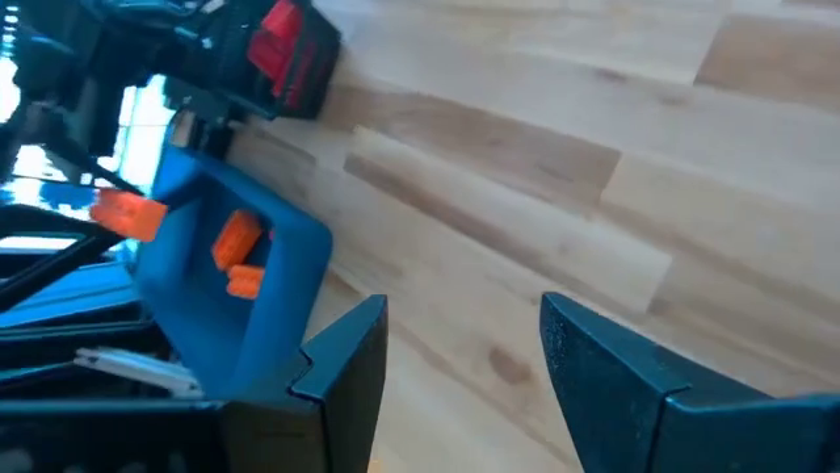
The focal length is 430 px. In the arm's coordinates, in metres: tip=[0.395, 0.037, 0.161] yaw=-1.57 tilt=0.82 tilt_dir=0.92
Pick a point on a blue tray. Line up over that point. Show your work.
Blue tray: pixel (260, 334)
Where the gripper would land: (643, 293)
Error right in the image ≈ -0.284 m
Error up in the image ≈ -0.040 m
Image right, in the arm's axes = (cos(yaw), sin(yaw)) = (cos(-1.57), sin(-1.57)) = (0.001, -1.000)
Image up, in the arm's axes = (-sin(yaw), cos(yaw)) = (1.000, 0.001)
Move = error right × image right + error up × image up = -0.284 × (0.001, -1.000) + (-0.040) × (1.000, 0.001) = (-0.040, 0.284) m
Target = tip + move = (0.395, 0.037) + (-0.040, 0.284) = (0.355, 0.321) m
Distance to move = √((-0.040)² + 0.284²) = 0.287 m
Lined up before moving (within 0.02 m)? 0.287 ≥ 0.02, so no
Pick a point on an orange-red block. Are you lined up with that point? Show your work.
Orange-red block: pixel (129, 214)
Where the gripper would land: (643, 293)
Error right in the image ≈ -0.312 m
Error up in the image ≈ 0.054 m
Image right, in the arm's axes = (cos(yaw), sin(yaw)) = (cos(-1.57), sin(-1.57)) = (0.001, -1.000)
Image up, in the arm's axes = (-sin(yaw), cos(yaw)) = (1.000, 0.001)
Move = error right × image right + error up × image up = -0.312 × (0.001, -1.000) + 0.054 × (1.000, 0.001) = (0.054, 0.312) m
Target = tip + move = (0.395, 0.037) + (0.054, 0.312) = (0.449, 0.349) m
Distance to move = √(0.054² + 0.312²) = 0.317 m
Lined up (within 0.02 m)? 0.317 ≥ 0.02, so no
